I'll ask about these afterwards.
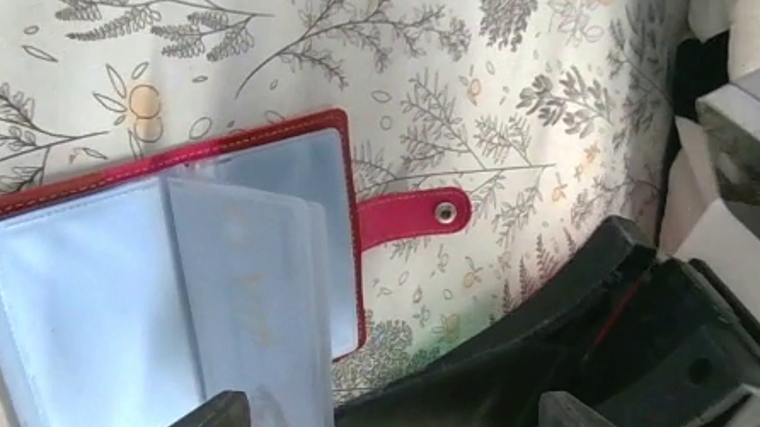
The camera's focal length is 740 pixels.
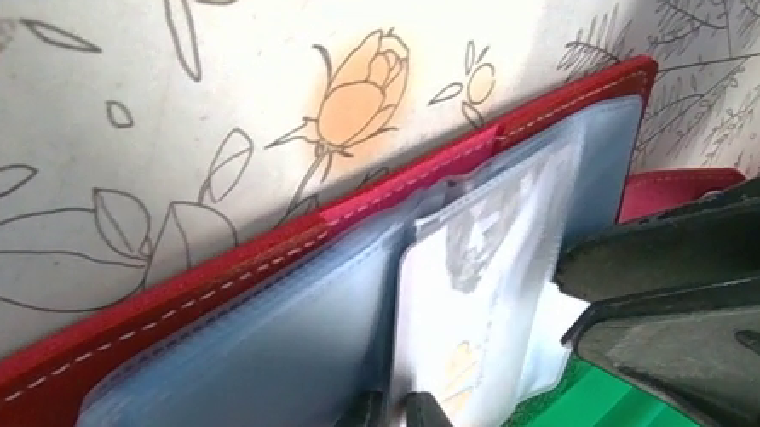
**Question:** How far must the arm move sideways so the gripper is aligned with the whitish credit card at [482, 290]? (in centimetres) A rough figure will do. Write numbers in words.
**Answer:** two centimetres to the right

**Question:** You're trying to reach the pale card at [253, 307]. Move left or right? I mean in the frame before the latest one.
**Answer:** left

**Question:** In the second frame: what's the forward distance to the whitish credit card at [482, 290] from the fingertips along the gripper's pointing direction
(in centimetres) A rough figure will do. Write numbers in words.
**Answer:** two centimetres

